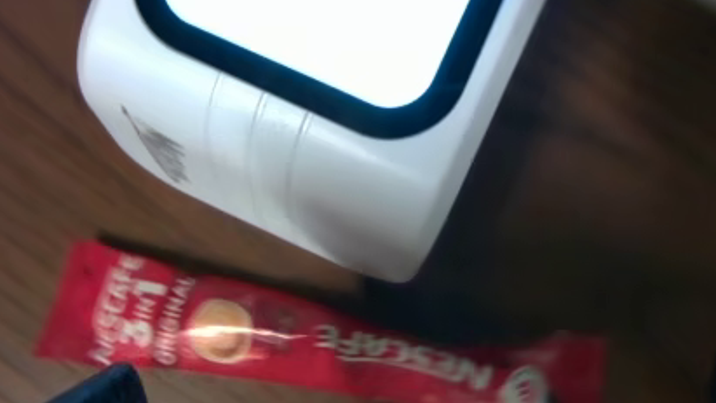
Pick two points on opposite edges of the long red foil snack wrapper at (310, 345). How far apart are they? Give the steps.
Real size ≈ 15.3 cm
Opposite edges: (57, 297), (600, 401)
Size in pixels = √((600 - 57)² + (401 - 297)²) = 553 px
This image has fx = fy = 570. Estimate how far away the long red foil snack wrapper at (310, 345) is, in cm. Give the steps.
Distance = focal length × real size / size in pixels = 570 × 15.3 / 553 = 15.8 cm
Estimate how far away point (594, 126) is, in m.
0.185
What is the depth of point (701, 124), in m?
0.188
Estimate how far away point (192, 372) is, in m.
0.161
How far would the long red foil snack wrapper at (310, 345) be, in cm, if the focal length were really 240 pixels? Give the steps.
Distance = focal length × real size / size in pixels = 240 × 15.3 / 553 = 6.6 cm
